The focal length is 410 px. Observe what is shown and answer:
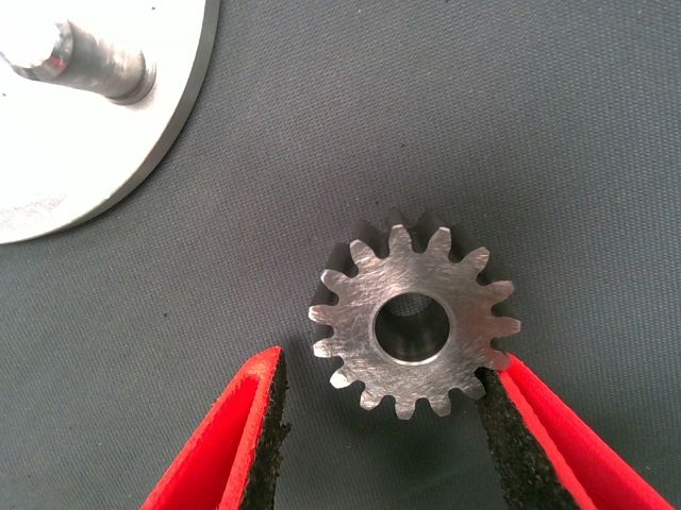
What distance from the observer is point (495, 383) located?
7.9cm

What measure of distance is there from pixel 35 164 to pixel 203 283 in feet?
0.158

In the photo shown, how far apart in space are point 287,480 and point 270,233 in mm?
75

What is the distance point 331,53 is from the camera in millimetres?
92

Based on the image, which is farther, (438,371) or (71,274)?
(71,274)

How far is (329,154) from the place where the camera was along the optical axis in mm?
98

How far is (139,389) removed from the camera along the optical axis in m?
0.119

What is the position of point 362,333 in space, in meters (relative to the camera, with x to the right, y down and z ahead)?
(0.004, 0.014, 0.080)

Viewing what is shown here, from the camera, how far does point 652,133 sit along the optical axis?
3.61 inches

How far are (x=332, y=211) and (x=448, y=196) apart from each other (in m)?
0.028

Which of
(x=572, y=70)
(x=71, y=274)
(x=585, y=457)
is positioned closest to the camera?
(x=585, y=457)

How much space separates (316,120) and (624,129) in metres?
0.070

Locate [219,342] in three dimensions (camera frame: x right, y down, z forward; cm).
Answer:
(-3.4, 2.2, 11.3)

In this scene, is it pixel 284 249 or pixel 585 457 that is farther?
pixel 284 249

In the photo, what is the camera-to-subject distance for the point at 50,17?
6.6 centimetres

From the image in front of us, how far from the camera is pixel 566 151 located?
94 mm

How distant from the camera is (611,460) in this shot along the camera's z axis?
0.061 metres
